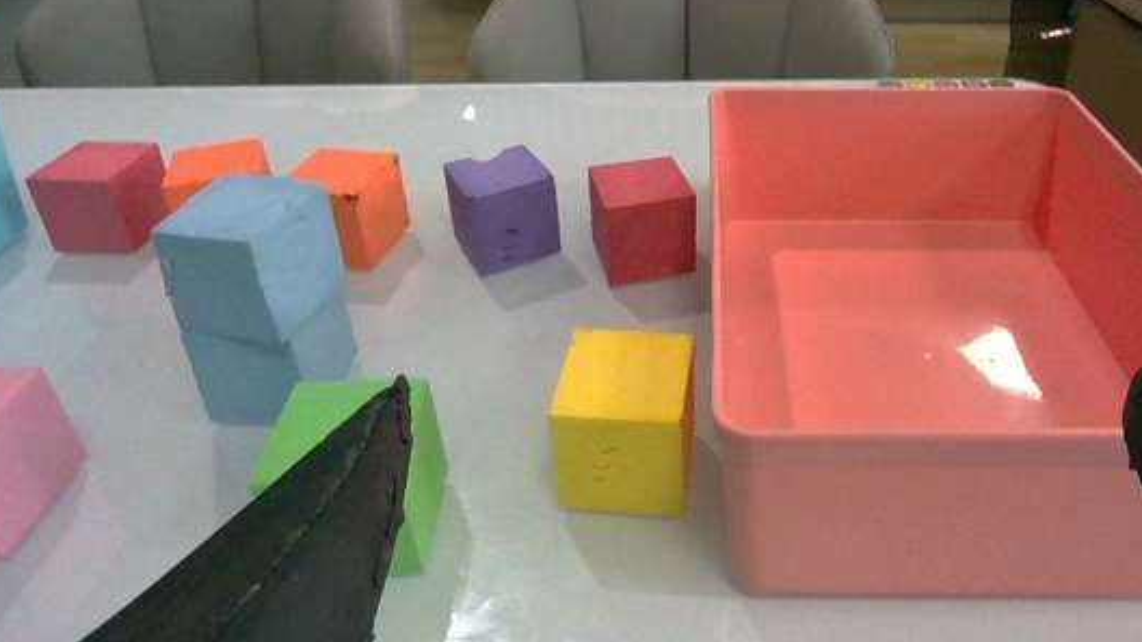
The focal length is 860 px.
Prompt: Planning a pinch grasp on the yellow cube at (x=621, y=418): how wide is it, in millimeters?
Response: About 62 millimeters across.

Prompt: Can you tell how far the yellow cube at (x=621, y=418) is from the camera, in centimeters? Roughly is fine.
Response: Approximately 38 centimeters.

